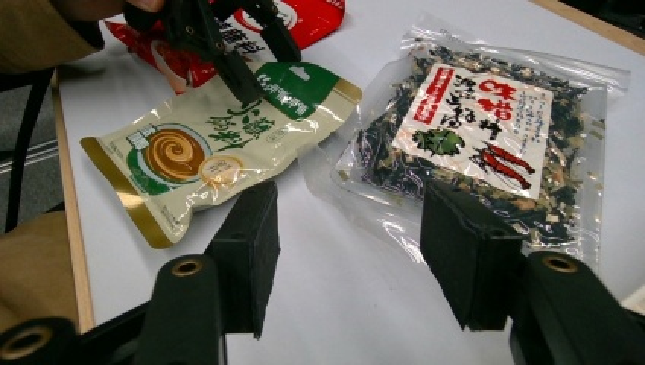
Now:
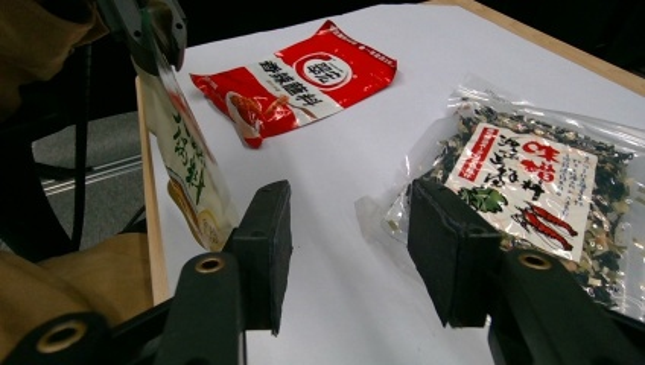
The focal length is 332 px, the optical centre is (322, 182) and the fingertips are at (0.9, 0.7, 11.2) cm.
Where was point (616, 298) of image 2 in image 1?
[573, 233]
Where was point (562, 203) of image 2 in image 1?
[519, 140]
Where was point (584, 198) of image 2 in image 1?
[541, 135]
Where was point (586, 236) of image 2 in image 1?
[543, 173]
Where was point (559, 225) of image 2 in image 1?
[516, 164]
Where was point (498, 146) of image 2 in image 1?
[454, 87]
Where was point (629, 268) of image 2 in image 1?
[584, 202]
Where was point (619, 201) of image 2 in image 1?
[575, 136]
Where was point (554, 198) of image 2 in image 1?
[512, 136]
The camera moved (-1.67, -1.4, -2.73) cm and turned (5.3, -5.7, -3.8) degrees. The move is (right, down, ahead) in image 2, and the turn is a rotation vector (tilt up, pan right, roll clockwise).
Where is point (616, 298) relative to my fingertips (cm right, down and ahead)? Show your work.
In image 1: (573, 233)
Lens distortion: small
Corrected for the turn = (573, 233) rotated by (-5.3, 5.7, 3.8) degrees = (630, 291)
Disparity in x = 630 - 616 = 14 px
Pixels from centre = 630 - 322 = 308 px
Depth = (focal length * move right - pixels from centre * move ahead) / disparity = (332 * (-1.67) - 308 * (-2.73)) / 14 = (-554.44 - (-840.84)) / 14 = 286.4 / 14 = 20.5 cm
Right of the camera: about 18.4 cm
Down from the camera: about 7.2 cm
From the fingertips = (right, down, depth) - fingertips = (18.4, 7.2, 20.5) - (0.9, 0.7, 11.2) = (17.5, 6.5, 9.3) cm
Would the fingertips close on that exact spot? no
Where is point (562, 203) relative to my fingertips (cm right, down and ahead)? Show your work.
In image 1: (519, 140)
Lens distortion: small
Corrected for the turn = (519, 140) rotated by (-5.3, 5.7, 3.8) degrees = (567, 184)
Disparity in y = 184 - 203 = -19 px
Pixels from centre = 184 - 182 = 2 px
Depth = (focal length * move down - pixels from centre * move ahead) / disparity = (332 * (-1.4) - 2 * (-2.73)) / (-19) = (-464.8 - (-5.46)) / (-19) = -459.34 / (-19) = 24.2 cm
Right of the camera: about 17.7 cm
Down from the camera: about 1.5 cm
From the fingertips = (right, down, depth) - fingertips = (17.7, 1.5, 24.2) - (0.9, 0.7, 11.2) = (16.8, 0.8, 13.0) cm
Would the fingertips close on that exact spot? no
